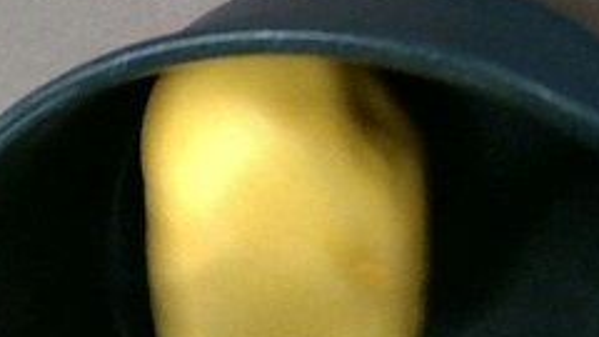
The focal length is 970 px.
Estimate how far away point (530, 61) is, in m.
0.155
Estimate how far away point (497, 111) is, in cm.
21.3
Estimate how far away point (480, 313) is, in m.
0.228
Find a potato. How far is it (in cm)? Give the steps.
Position in the image: (285, 258)
Endpoints: (147, 272), (428, 257)
Apparent span = √((428 − 147)² + (272 − 257)²) = 281 px
Actual span ≈ 5.1 cm
Distance = focal length × actual span / apparent span = 970 × 5.1 / 281 = 17.6 cm
